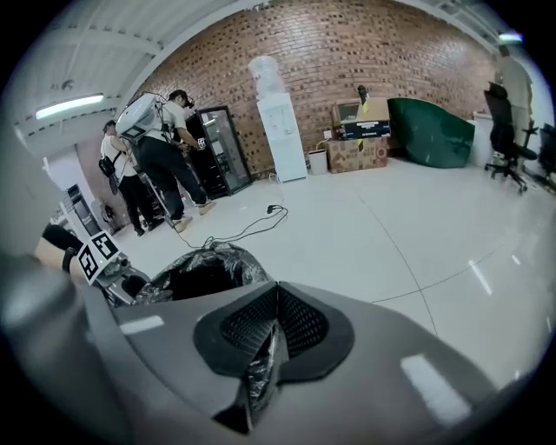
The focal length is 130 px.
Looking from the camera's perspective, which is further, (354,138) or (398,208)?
(354,138)

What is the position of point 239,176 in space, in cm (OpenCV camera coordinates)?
(-49.3, -54.8, 160.5)

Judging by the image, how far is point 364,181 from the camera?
3.056 ft

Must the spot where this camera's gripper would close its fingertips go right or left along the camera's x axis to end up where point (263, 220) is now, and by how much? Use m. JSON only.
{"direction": "left", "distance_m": 0.085}

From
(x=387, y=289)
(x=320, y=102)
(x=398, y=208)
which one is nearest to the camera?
(x=387, y=289)

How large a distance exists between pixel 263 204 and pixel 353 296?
87.1 cm

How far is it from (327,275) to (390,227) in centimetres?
38.3

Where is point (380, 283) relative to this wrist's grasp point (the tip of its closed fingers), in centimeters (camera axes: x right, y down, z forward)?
(33.3, 15.3, 22.1)

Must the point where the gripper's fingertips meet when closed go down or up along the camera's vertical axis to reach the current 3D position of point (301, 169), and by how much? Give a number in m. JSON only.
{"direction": "up", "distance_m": 0.555}

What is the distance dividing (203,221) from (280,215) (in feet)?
2.54

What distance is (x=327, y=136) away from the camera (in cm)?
137.3

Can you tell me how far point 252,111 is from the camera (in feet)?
4.33

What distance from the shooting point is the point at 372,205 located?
657 mm

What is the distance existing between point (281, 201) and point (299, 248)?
52.2 cm

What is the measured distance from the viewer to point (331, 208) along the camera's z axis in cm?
75.0

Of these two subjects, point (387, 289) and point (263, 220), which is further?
point (263, 220)

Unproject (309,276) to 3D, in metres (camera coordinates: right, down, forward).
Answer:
(0.113, 0.206, 0.435)

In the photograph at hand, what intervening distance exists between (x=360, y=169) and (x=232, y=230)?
131.8 centimetres

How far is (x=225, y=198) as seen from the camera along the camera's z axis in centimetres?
152.3

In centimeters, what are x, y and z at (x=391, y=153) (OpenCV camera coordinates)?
(148.0, -85.1, 128.7)

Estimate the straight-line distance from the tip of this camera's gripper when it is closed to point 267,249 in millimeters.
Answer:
518

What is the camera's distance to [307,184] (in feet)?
3.79

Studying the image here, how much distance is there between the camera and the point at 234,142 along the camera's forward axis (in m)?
1.46

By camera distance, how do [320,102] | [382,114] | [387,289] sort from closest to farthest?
[387,289], [382,114], [320,102]

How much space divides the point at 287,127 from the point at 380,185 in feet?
3.05

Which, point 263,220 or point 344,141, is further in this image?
point 344,141

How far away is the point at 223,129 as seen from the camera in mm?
1307
